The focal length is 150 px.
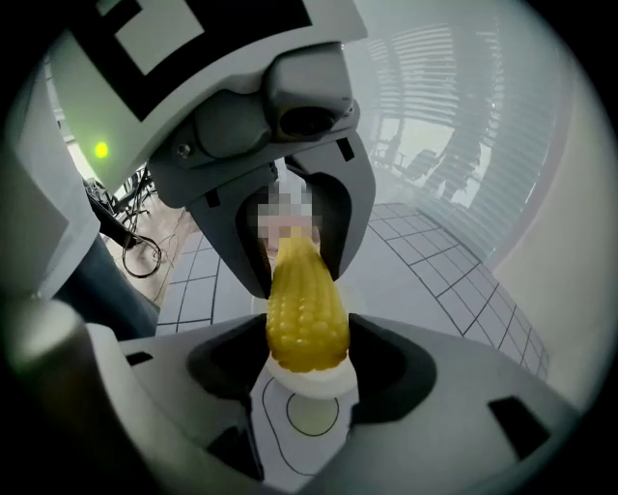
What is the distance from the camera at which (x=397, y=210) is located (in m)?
0.37

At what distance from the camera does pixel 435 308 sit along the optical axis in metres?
0.15

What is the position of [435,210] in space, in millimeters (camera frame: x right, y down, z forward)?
(356, -95, 325)

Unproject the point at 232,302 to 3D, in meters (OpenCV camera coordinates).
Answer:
(-0.097, 0.073, 0.164)

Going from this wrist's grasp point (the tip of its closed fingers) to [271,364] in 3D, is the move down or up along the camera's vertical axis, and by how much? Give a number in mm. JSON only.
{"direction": "down", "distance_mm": 62}

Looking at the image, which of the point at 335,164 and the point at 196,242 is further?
the point at 196,242

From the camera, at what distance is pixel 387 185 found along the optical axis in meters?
0.47

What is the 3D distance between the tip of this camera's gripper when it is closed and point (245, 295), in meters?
0.10

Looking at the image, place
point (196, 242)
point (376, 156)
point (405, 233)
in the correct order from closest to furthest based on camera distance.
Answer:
point (196, 242)
point (405, 233)
point (376, 156)

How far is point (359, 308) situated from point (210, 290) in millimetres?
199

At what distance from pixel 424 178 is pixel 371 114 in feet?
1.10

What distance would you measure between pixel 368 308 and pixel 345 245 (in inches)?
4.05

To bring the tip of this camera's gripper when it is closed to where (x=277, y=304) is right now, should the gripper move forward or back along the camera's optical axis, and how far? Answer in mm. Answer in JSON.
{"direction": "back", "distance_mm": 39}

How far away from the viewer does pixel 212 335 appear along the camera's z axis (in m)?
0.04

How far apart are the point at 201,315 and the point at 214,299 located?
0.03 m

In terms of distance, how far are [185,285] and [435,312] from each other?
35.8cm

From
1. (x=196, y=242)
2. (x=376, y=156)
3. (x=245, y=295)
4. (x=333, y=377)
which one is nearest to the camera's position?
(x=333, y=377)

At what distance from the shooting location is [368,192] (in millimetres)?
100

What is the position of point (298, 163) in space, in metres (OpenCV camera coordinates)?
(-0.006, -0.048, 0.079)

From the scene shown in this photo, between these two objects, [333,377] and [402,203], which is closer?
[333,377]

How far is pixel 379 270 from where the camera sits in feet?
0.69

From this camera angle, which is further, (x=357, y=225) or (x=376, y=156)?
(x=376, y=156)

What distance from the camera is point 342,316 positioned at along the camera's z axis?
0.211 ft

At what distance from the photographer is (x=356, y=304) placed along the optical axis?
16.6cm

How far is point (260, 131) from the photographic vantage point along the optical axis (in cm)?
5.3

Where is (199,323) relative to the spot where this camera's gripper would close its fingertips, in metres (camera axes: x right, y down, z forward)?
(-0.125, 0.043, 0.032)
